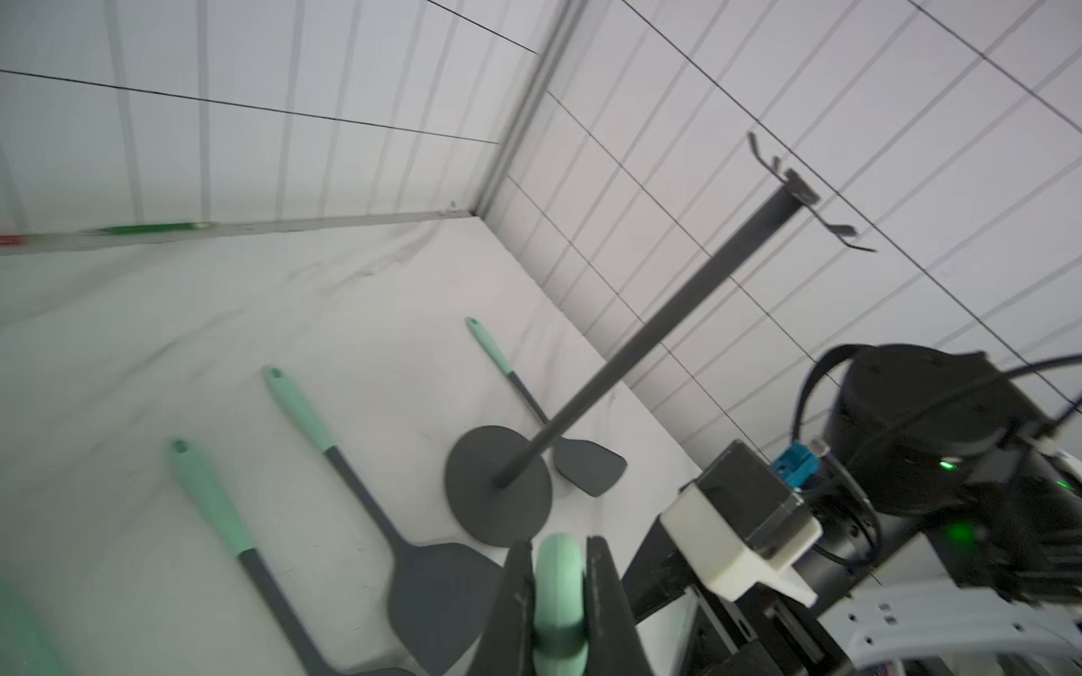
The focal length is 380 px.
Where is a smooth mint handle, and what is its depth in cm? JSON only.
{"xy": [197, 472], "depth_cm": 30.7}
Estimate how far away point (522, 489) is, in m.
0.471
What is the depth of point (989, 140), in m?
0.430
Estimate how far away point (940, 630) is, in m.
0.337
